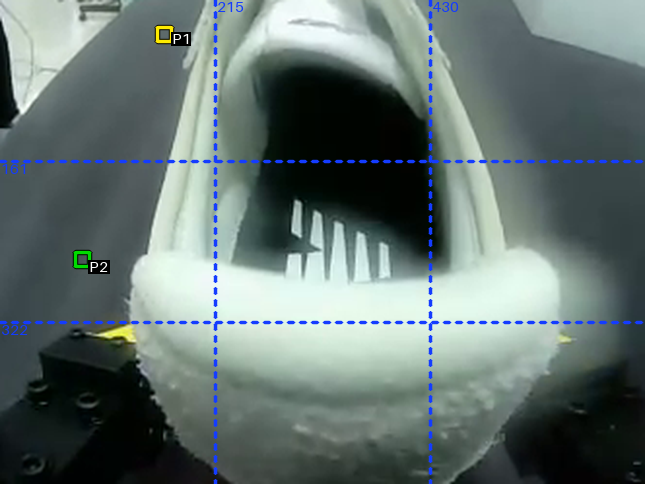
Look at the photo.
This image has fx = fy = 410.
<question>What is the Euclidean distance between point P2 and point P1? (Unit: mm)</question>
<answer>193 mm.</answer>
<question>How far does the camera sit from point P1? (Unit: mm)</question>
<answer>262 mm.</answer>
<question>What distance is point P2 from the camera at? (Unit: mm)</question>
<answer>159 mm.</answer>
